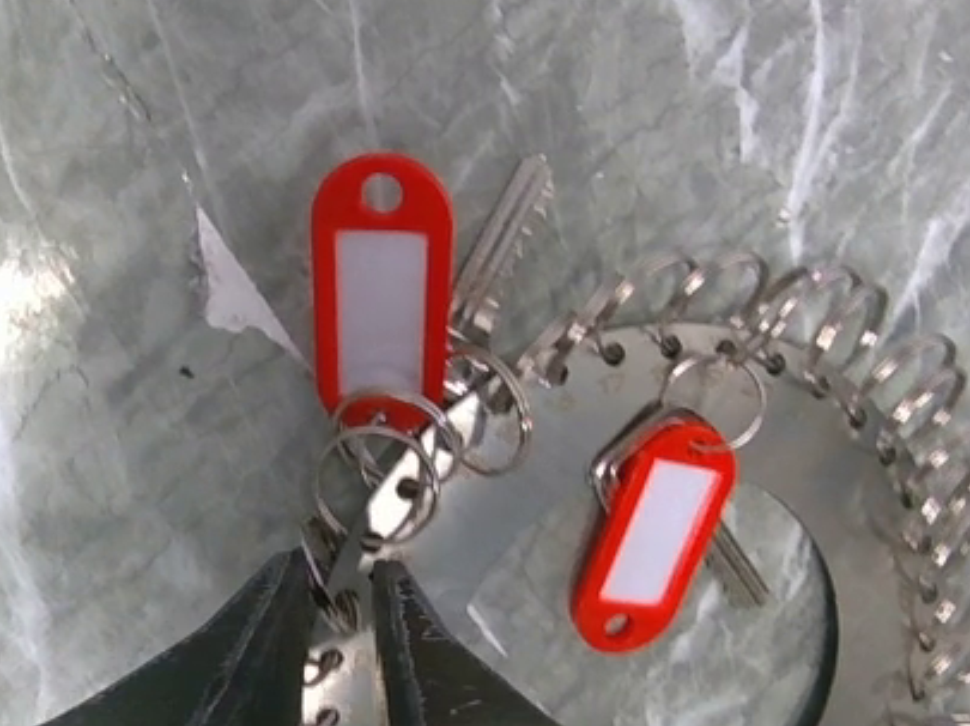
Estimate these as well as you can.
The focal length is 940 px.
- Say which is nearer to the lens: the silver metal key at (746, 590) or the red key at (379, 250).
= red key
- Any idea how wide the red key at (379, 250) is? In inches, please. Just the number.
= 0.8
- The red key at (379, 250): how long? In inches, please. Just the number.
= 1.7
